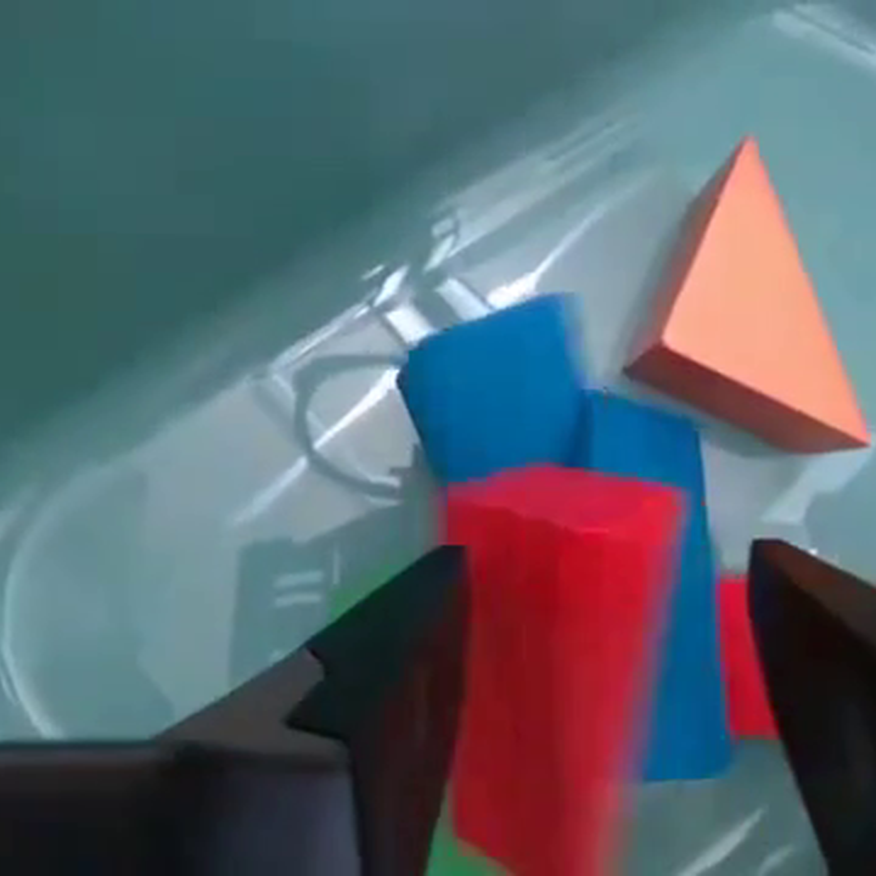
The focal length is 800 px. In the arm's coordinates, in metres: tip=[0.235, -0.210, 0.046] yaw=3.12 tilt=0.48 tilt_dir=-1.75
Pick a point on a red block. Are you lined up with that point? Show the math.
Red block: at (558, 646)
Going straight down, the gripper lands at: (609, 576)
Error right in the image ≈ -0.010 m
Error up in the image ≈ -0.007 m
Image right, in the arm's axes = (cos(yaw), sin(yaw)) = (cos(3.12), sin(3.12)) = (-1.000, 0.022)
Image up, in the arm's axes = (-sin(yaw), cos(yaw)) = (-0.022, -1.000)
Move = error right × image right + error up × image up = -0.010 × (-1.000, 0.022) + (-0.007) × (-0.022, -1.000) = (0.010, 0.007) m
New position = tip + move = (0.235, -0.210) + (0.010, 0.007) = (0.245, -0.203) m
Distance to move = √(0.010² + 0.007²) = 0.012 m
Lined up (within 0.02 m)? 0.012 < 0.02, so yes
